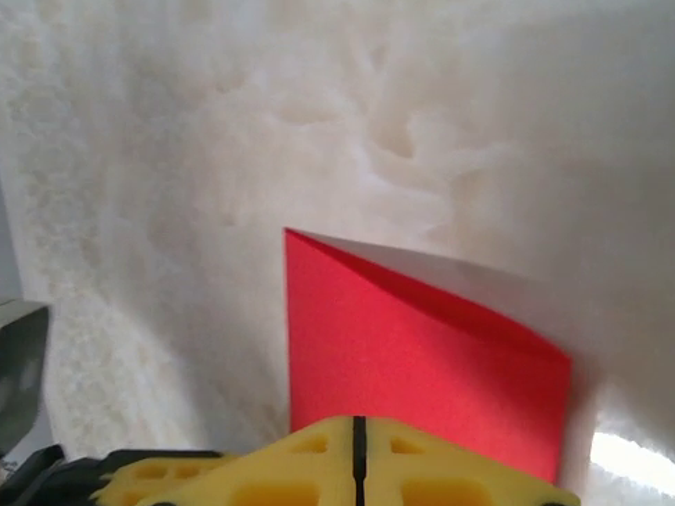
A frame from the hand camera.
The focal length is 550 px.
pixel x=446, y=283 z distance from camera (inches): 5
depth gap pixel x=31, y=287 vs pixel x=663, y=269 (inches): 18
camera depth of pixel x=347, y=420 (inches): 3
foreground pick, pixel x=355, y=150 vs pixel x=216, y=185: pixel x=355, y=150
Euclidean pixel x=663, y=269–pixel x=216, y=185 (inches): 6
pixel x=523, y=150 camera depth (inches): 4
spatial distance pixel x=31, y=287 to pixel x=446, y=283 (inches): 21
